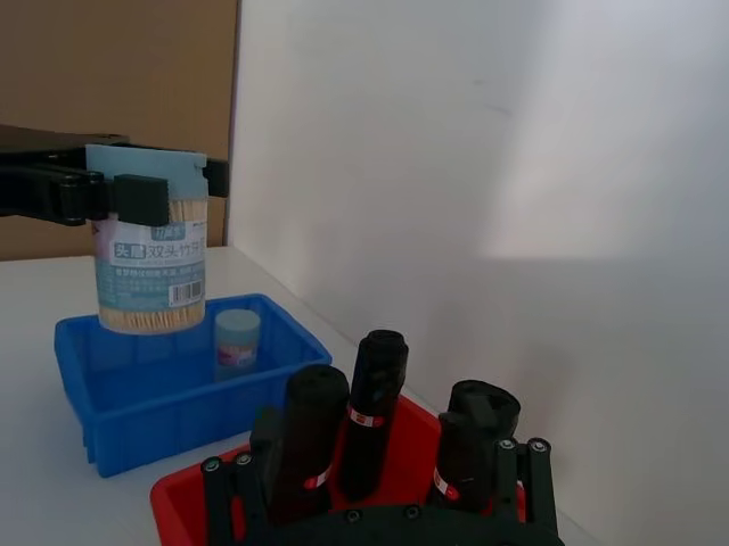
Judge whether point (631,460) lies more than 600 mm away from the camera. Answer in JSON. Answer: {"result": false}
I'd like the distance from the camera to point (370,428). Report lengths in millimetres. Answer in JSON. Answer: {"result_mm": 376}
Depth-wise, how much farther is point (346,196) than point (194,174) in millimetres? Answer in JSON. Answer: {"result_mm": 447}
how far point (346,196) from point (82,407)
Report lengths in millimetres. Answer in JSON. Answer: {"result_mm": 410}
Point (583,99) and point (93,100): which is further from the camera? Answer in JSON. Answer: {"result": "point (93,100)"}
